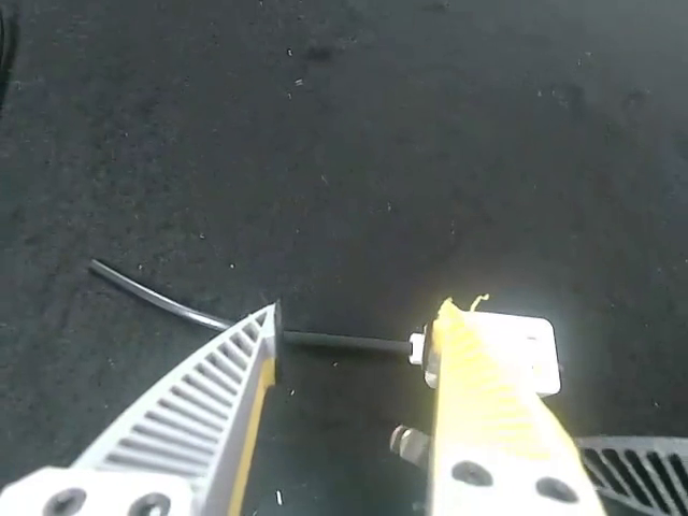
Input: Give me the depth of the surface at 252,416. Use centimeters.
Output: 10.1 centimeters
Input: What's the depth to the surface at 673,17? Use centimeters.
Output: 39.0 centimeters
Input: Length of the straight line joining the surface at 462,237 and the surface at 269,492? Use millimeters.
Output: 145 millimeters
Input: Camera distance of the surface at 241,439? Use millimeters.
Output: 92 millimeters
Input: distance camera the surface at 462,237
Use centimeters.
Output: 24.4 centimeters
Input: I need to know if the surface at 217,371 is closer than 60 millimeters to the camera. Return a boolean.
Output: False
